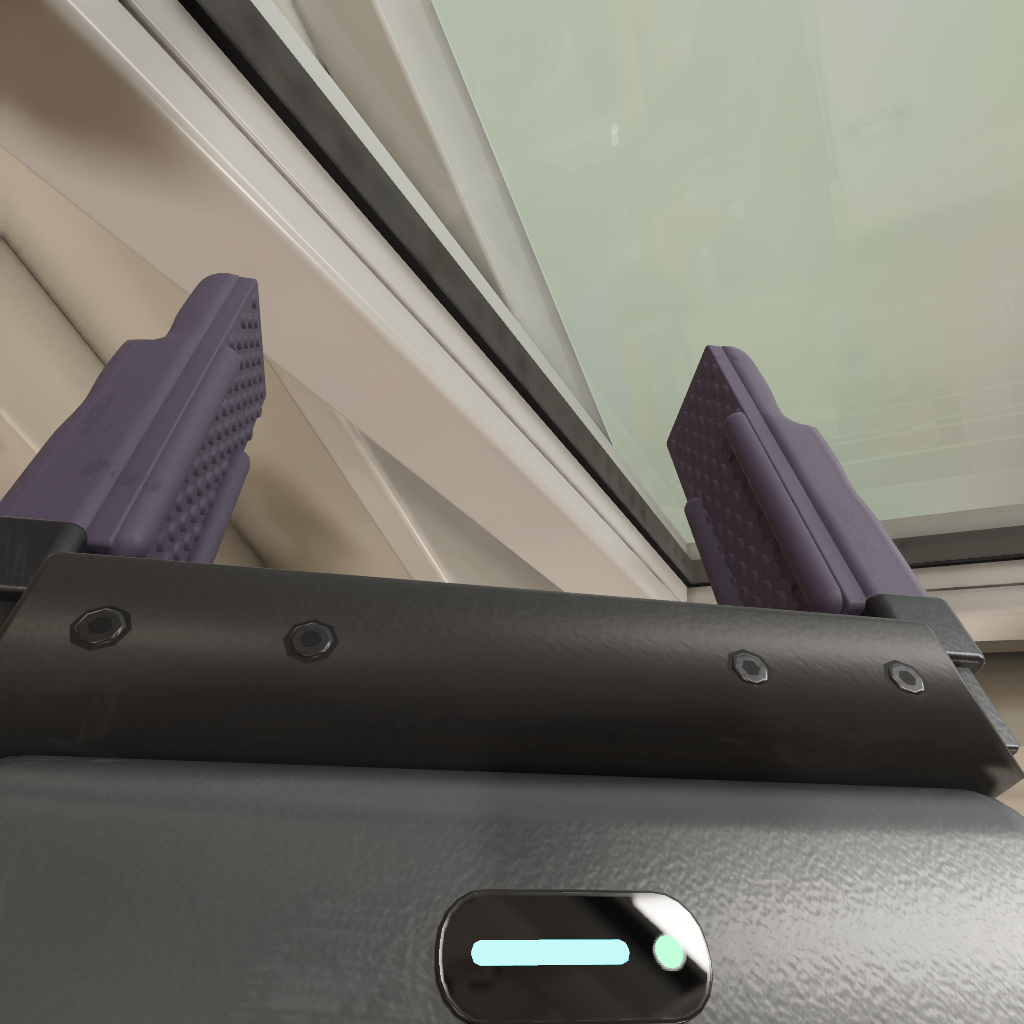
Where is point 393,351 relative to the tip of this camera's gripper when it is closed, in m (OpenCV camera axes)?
(-0.041, -0.032, 0.115)

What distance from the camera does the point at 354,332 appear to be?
0.844 feet

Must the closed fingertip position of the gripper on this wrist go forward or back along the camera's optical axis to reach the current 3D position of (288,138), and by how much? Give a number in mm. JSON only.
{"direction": "forward", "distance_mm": 73}

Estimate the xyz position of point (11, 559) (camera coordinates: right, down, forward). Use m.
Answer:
(-0.054, 0.005, 0.072)

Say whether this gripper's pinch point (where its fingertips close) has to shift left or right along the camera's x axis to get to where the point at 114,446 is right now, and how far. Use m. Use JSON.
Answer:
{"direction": "left", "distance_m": 0.046}

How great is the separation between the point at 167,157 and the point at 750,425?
0.609 ft

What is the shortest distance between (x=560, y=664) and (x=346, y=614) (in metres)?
0.021

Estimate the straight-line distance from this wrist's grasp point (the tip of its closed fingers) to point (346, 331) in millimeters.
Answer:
127

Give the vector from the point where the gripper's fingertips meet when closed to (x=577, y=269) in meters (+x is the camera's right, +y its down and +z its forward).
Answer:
(0.055, -0.149, 0.348)

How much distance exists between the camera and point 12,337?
45.2 cm

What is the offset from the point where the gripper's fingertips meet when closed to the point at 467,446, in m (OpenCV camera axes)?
(-0.015, 0.000, 0.172)

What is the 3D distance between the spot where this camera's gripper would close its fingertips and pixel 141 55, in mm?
133

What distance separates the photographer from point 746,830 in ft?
0.178

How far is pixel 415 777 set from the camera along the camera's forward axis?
0.054 meters

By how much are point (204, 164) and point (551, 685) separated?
0.669 ft

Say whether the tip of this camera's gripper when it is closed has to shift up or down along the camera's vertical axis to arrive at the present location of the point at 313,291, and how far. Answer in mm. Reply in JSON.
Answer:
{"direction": "up", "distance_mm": 47}

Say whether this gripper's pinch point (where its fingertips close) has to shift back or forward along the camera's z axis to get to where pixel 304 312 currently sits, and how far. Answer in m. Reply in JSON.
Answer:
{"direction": "forward", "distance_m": 0.100}

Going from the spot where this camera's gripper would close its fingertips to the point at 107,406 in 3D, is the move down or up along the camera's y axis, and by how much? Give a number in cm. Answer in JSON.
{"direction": "down", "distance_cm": 1.7}

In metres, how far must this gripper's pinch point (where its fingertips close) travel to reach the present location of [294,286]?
0.124

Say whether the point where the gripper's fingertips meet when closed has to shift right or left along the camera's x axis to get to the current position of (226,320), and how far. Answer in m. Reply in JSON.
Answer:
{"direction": "left", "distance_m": 0.045}
